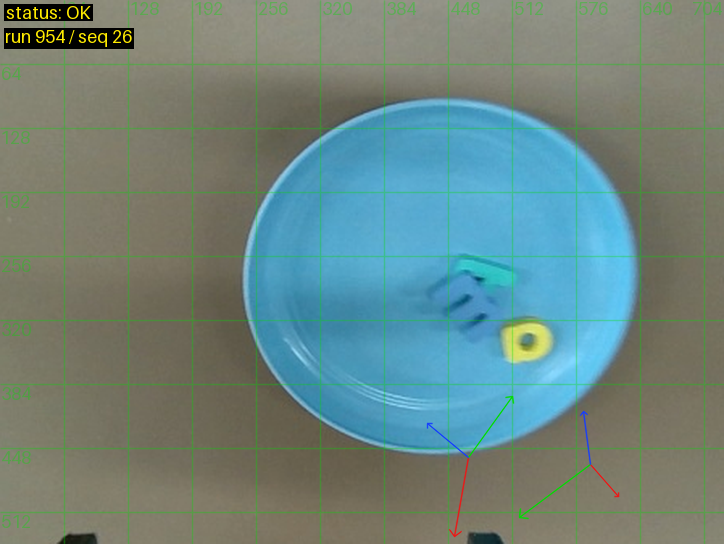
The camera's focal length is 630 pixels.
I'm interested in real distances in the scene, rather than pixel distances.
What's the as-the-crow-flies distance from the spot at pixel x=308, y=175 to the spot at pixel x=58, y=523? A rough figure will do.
32 centimeters
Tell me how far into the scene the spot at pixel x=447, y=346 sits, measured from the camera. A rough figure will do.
35 centimeters
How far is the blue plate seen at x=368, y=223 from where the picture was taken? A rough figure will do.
33 centimeters
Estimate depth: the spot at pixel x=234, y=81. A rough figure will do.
31 centimeters
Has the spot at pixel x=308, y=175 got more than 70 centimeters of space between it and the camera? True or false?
false
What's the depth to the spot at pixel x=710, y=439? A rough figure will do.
38 centimeters
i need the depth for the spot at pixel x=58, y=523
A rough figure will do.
43 centimeters
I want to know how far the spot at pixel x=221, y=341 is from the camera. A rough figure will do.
37 centimeters
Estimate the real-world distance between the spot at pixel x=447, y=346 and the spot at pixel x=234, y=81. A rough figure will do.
18 centimeters
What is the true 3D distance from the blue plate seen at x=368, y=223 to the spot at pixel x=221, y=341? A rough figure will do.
11 centimeters
